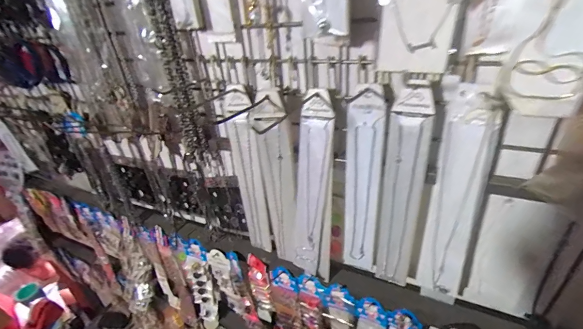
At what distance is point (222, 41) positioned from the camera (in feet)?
1.218

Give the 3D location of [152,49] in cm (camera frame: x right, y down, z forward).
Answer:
(-18.9, -15.6, 40.4)

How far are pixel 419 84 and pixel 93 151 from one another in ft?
2.176

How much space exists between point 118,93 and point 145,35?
13.6 centimetres

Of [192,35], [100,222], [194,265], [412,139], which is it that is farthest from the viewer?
[100,222]

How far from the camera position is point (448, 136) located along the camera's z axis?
295 millimetres

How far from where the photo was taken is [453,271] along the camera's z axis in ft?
1.182

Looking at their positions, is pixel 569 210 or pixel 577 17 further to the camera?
pixel 569 210

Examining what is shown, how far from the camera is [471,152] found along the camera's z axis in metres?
0.287

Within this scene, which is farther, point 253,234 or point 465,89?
point 253,234

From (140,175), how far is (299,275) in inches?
15.97

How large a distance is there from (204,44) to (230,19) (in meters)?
0.058

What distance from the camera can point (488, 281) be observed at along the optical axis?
379mm

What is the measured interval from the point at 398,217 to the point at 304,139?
0.495 ft

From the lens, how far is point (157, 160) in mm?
526

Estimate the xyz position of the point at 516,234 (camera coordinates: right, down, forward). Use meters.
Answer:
(0.253, 0.079, 0.334)

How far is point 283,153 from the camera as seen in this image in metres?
0.378

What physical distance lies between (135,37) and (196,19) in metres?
0.116

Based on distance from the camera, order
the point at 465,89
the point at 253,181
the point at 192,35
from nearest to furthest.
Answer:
1. the point at 465,89
2. the point at 192,35
3. the point at 253,181

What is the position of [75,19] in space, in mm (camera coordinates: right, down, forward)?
(-275, -184, 378)

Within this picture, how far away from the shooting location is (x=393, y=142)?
1.059ft

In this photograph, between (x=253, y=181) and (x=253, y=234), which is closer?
(x=253, y=181)

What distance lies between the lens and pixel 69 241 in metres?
0.964
